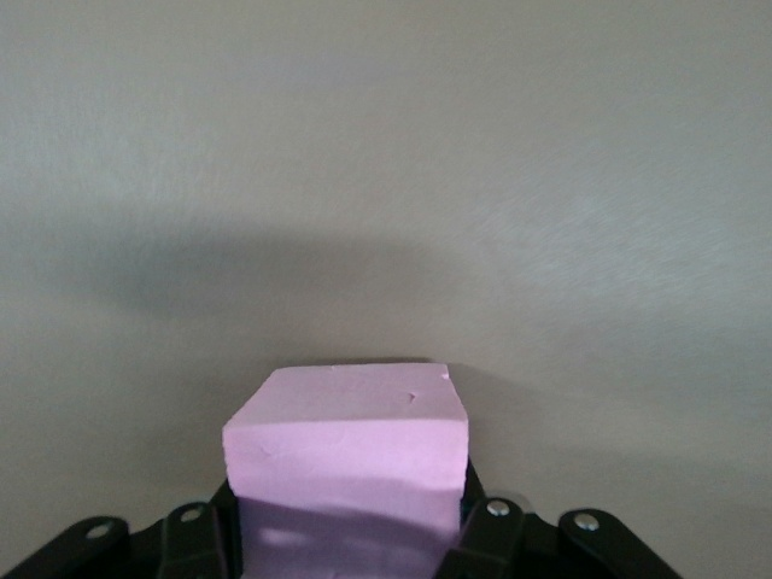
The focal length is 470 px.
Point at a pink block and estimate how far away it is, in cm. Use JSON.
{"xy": [346, 455], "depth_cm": 11.8}
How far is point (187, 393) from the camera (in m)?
0.191
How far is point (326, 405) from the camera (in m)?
0.129
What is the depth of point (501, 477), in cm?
18.6
